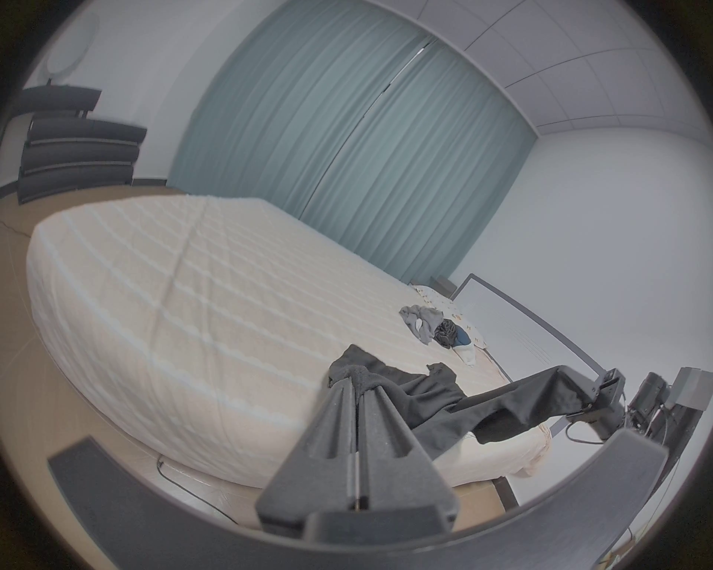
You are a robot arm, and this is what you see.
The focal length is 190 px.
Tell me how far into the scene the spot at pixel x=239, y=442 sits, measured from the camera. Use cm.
approx. 18.5 centimeters
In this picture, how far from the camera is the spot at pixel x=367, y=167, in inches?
approx. 61.6 inches
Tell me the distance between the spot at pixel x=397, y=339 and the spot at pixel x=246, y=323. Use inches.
approx. 19.2 inches
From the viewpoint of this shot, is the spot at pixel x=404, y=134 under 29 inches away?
no
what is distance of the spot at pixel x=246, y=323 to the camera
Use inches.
approx. 12.8 inches
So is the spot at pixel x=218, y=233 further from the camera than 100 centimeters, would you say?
no
